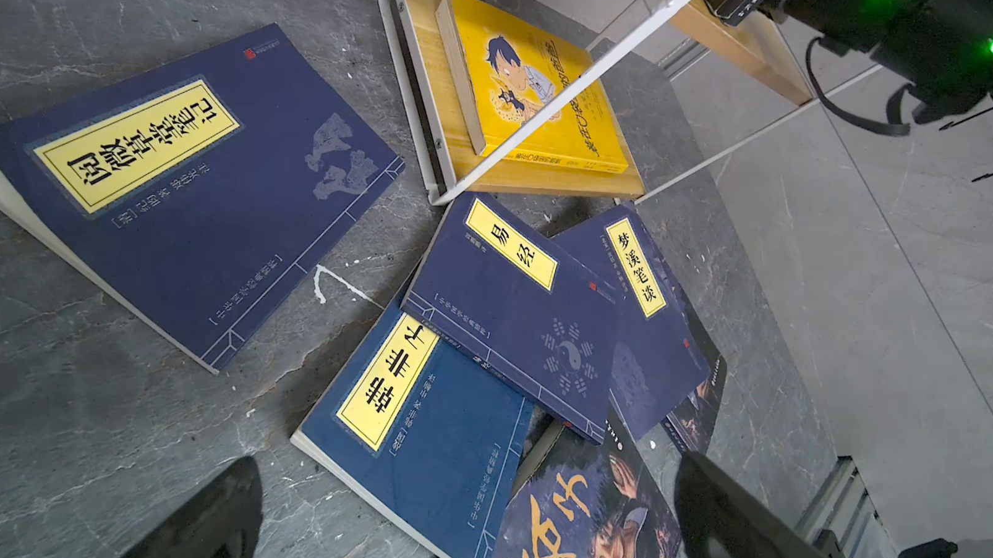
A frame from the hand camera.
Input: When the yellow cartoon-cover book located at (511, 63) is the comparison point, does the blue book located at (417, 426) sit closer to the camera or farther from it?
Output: closer
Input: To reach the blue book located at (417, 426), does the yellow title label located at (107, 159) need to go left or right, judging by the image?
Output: right
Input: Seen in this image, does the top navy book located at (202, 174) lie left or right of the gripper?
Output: left
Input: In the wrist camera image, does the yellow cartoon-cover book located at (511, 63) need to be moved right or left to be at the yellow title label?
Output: left
